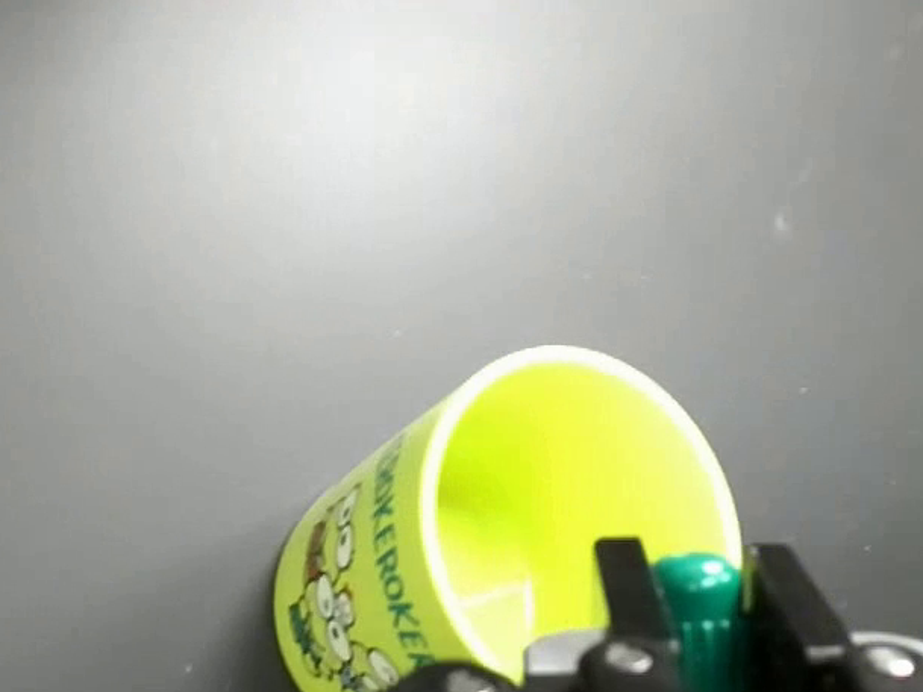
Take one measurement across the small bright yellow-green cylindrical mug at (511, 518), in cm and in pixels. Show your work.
Real size ≈ 12.1 cm
Opposite edges: (282, 645), (690, 420)
Size in pixels = √((690 - 282)² + (645 - 420)²) = 466 px
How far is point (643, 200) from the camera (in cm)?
42.6
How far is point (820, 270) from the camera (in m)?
0.471
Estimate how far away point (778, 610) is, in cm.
14.5
